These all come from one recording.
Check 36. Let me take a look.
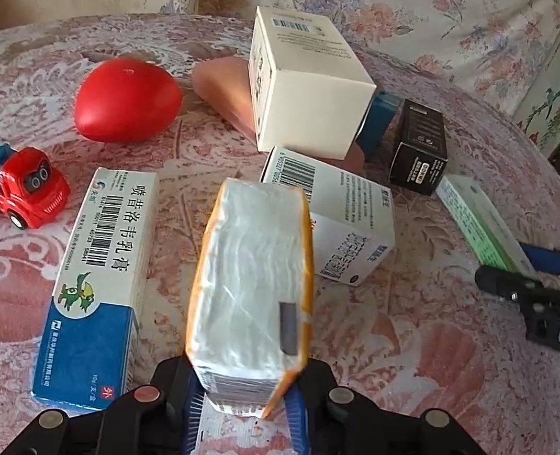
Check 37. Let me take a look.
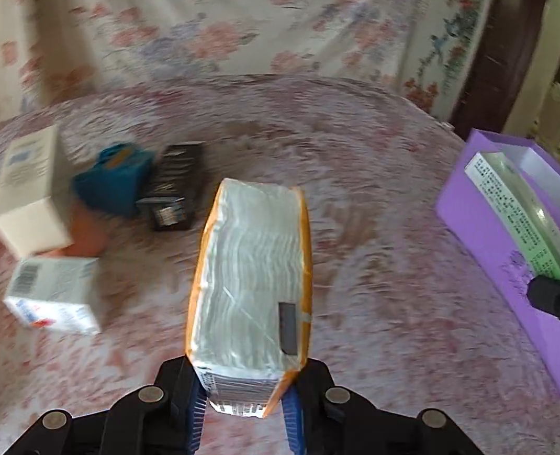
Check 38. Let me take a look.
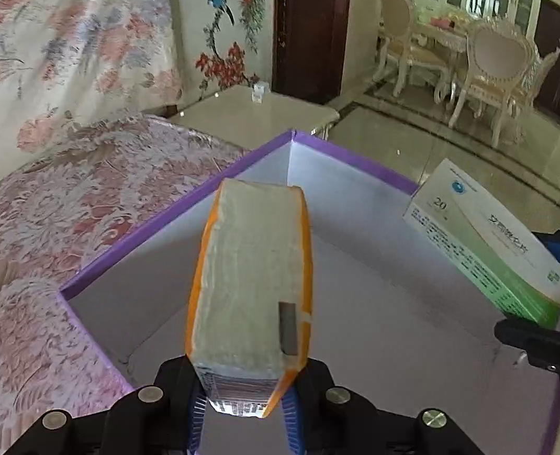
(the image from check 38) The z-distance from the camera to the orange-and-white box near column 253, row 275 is 67 mm.
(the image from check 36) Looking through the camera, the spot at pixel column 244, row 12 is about 596 mm away.
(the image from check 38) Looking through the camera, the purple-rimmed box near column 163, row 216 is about 201 mm away.
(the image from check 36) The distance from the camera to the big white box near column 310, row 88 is 136 mm.
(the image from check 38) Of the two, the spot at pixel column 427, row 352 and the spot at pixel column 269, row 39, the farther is the spot at pixel column 269, row 39.
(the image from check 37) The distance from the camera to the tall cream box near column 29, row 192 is 168 mm.
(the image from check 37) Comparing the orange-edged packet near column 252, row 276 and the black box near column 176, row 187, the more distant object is the black box.
